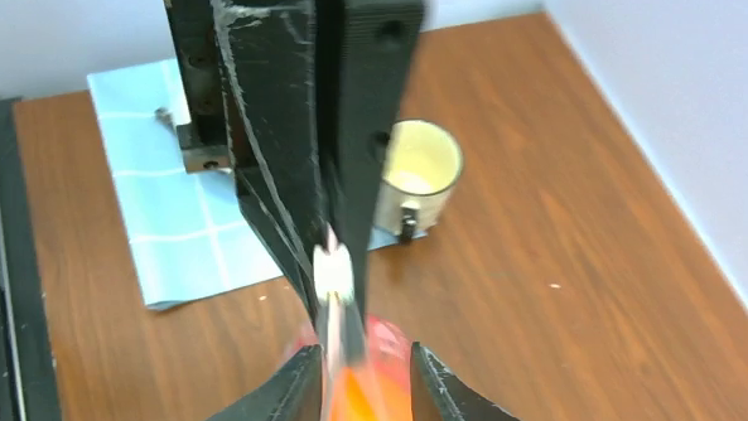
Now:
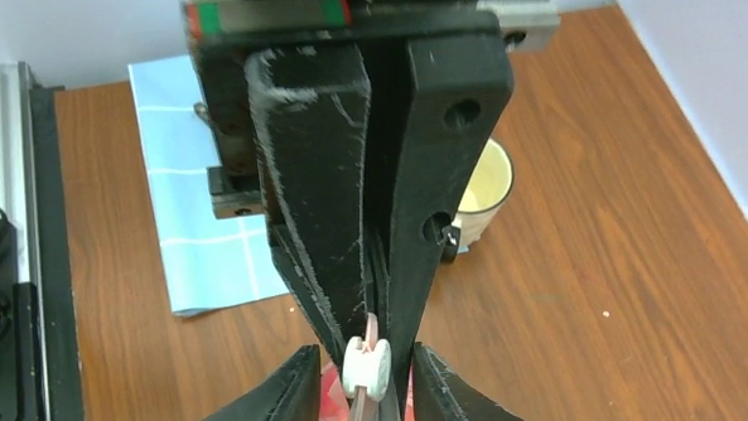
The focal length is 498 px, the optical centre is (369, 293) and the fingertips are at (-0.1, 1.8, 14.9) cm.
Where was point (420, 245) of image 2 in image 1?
[367, 163]
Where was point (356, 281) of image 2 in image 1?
[312, 196]
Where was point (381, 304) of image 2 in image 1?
[336, 220]
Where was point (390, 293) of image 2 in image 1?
[343, 209]
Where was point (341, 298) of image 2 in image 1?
[301, 213]
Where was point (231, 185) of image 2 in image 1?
[199, 138]
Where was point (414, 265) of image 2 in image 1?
[362, 183]
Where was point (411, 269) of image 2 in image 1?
[361, 186]
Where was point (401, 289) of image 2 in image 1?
[353, 207]
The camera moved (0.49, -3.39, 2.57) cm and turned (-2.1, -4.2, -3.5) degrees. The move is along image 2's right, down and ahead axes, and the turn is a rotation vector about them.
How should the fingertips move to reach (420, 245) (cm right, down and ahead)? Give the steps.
Match in image 1: (367, 163)
Lens distortion: small
With the camera's turn undone = (367, 163) rotated by (2.1, 4.2, 3.5) degrees = (412, 144)
Shift in y = 144 - 245 = -101 px
Pixels from centre = 144 - 293 = -149 px
Depth = (focal length · move down - pixels from centre · move ahead) / shift = (498 · (-3.39) - (-149) · 2.57) / (-101) = (-1688.22 - (-382.93)) / (-101) = -1305.29 / (-101) = 12.9 cm
Right of the camera = (x - centre x) · depth / focal length = (420 - 369) · 12.9 / 498 = 1.3 cm
Down from the camera = (y - centre y) · depth / focal length = (245 - 293) · 12.9 / 498 = -1.2 cm
From the fingertips = (right, down, depth) - fingertips = (1.3, -1.2, 12.9) - (-0.1, 1.8, 14.9) = (1.4, -3.0, -2.0) cm
Between the fingers? no
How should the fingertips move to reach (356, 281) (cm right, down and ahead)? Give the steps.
Match in image 1: (312, 196)
Lens distortion: small
With the camera's turn undone = (312, 196) rotated by (2.1, 4.2, 3.5) degrees = (355, 175)
Shift in y = 175 - 281 = -106 px
Pixels from centre = 175 - 293 = -118 px
Depth = (focal length · move down - pixels from centre · move ahead) / shift = (498 · (-3.39) - (-118) · 2.57) / (-106) = (-1688.22 - (-303.26)) / (-106) = -1384.96 / (-106) = 13.1 cm
Right of the camera = (x - centre x) · depth / focal length = (356 - 369) · 13.1 / 498 = -0.3 cm
Down from the camera = (y - centre y) · depth / focal length = (281 - 293) · 13.1 / 498 = -0.3 cm
From the fingertips = (right, down, depth) - fingertips = (-0.3, -0.3, 13.1) - (-0.1, 1.8, 14.9) = (-0.2, -2.1, -1.8) cm
Between the fingers? no
